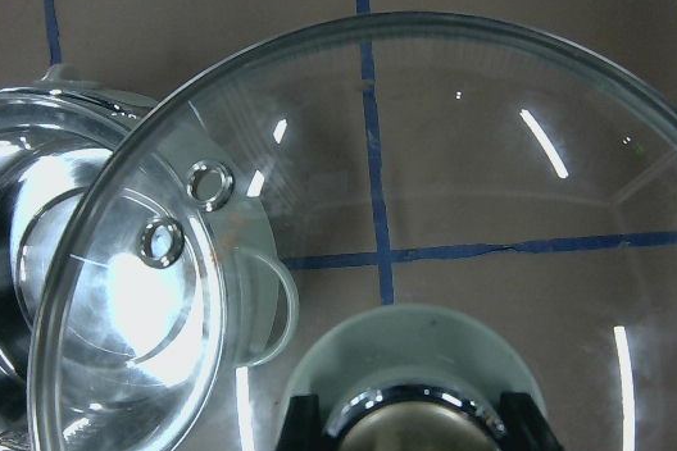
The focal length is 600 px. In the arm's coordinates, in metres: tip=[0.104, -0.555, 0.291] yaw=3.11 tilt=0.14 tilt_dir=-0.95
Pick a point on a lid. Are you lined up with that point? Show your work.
Lid: pixel (468, 174)
Going straight down, the gripper lands at: (408, 427)
Offset right in the picture ≈ 0.041 m
Offset up in the picture ≈ 0.083 m
Picture right, in the arm's axes = (cos(yaw), sin(yaw)) = (cos(3.11), sin(3.11)) = (-1.000, 0.032)
Picture up, in the arm's axes = (-sin(yaw), cos(yaw)) = (-0.032, -1.000)
Move = offset right × picture right + offset up × picture up = 0.041 × (-1.000, 0.032) + 0.083 × (-0.032, -1.000) = (-0.044, -0.082) m
Target = tip + move = (0.104, -0.555) + (-0.044, -0.082) = (0.060, -0.637) m
Distance to move = √((-0.044)² + (-0.082)²) = 0.093 m
Lined up (within 0.02 m)? 0.093 ≥ 0.02, so no
